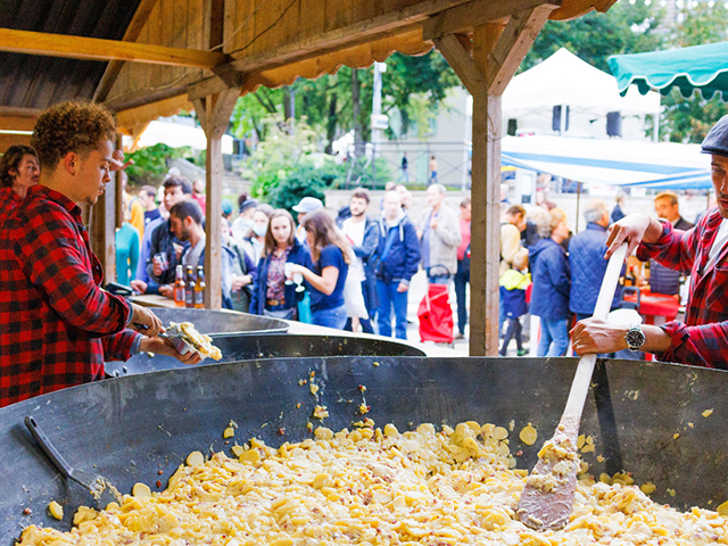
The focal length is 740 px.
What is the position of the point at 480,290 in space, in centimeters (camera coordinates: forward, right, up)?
(351, 56, -8)

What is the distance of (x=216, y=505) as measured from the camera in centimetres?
177

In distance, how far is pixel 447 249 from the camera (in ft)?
24.9

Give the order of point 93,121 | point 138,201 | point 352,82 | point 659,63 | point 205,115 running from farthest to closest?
point 352,82, point 138,201, point 205,115, point 659,63, point 93,121

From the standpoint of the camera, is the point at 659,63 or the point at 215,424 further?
the point at 659,63

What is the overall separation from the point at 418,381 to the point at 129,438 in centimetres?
80

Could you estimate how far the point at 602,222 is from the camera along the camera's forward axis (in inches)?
239

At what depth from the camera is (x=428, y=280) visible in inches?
302

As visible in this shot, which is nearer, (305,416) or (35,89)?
(305,416)

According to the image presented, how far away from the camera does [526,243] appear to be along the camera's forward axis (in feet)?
26.4

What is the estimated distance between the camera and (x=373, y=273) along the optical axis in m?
7.15

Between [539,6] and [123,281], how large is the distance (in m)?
6.38

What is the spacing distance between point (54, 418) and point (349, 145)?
1781 cm

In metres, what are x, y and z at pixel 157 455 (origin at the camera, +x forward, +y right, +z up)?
(1.86, -0.51, -0.46)

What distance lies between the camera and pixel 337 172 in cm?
1795

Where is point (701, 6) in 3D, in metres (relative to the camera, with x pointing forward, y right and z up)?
(19.50, 9.02, 7.13)

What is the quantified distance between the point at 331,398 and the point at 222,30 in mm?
4513

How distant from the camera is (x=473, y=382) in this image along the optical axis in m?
2.13

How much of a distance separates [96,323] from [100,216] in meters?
6.65

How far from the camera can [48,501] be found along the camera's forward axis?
1615mm

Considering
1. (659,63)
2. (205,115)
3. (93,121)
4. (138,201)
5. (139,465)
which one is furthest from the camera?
(138,201)

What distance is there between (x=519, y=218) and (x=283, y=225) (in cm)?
292

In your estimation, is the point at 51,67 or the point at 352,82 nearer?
the point at 51,67
